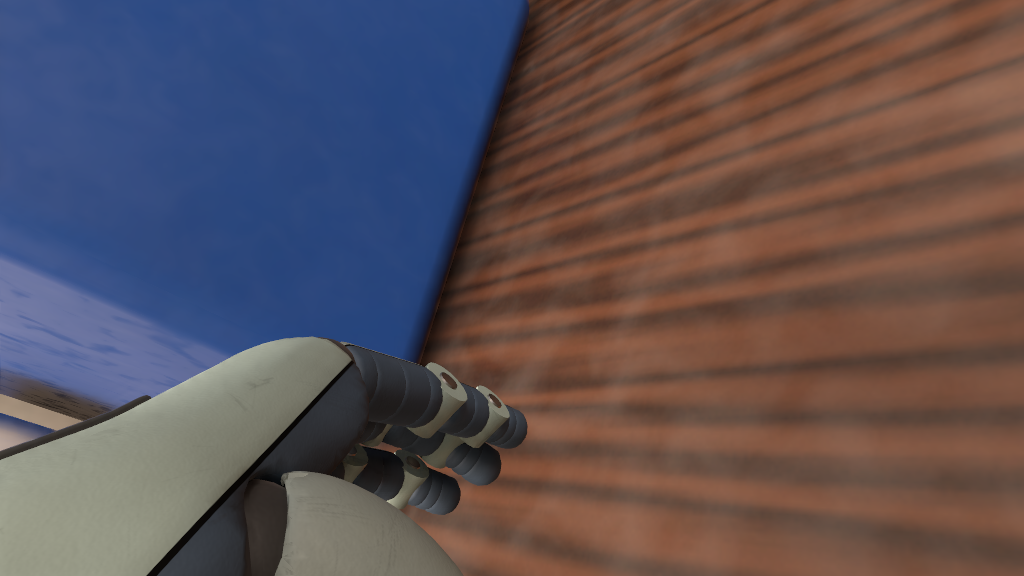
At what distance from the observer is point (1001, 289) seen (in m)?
0.227

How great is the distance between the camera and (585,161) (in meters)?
0.466

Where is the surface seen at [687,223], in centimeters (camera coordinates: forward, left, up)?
(35.8, -10.0, 3.7)

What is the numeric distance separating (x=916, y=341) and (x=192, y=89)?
41.3 cm

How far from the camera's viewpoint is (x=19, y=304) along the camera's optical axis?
0.406 m

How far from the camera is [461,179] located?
53.6 cm

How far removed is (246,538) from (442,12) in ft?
1.846

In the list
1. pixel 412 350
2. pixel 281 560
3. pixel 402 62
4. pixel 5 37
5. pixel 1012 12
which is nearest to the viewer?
pixel 281 560

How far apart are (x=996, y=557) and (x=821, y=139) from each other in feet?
0.664

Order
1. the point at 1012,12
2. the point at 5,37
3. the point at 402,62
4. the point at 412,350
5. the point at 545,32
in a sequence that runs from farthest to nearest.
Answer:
1. the point at 545,32
2. the point at 402,62
3. the point at 412,350
4. the point at 5,37
5. the point at 1012,12

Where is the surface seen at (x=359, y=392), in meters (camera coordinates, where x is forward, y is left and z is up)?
(0.108, 0.026, -0.018)

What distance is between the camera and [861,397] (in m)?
0.244

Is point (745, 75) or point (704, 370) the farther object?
point (745, 75)

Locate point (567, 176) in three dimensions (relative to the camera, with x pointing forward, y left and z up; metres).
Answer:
(0.474, -0.042, 0.084)

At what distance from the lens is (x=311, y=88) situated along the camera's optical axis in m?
0.452

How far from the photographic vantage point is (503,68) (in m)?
0.605

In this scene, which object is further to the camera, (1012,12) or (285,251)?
(285,251)

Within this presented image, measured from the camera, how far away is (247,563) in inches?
2.66

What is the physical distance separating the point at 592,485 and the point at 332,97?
330mm

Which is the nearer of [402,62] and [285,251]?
[285,251]

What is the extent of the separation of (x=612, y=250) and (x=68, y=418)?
8.106 feet

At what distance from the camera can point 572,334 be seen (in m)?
0.383

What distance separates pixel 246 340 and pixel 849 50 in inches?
15.23
